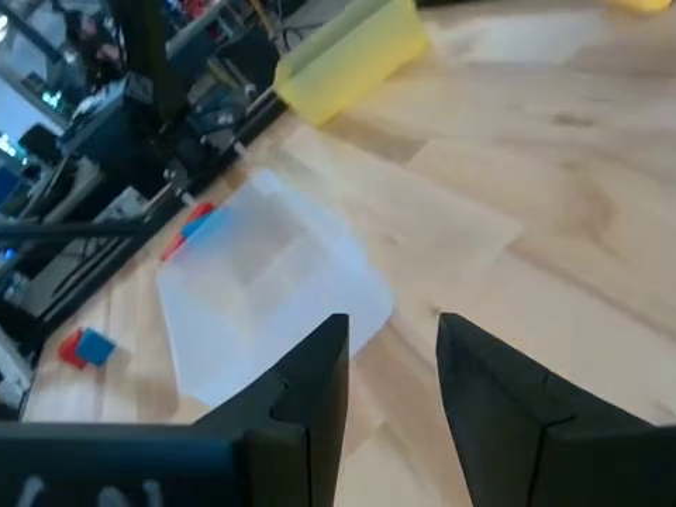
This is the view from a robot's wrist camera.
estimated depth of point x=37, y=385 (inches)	24.3
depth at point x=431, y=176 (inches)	14.1
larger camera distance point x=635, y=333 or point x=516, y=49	point x=516, y=49
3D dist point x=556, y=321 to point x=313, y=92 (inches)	17.2
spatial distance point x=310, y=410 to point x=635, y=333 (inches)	7.2
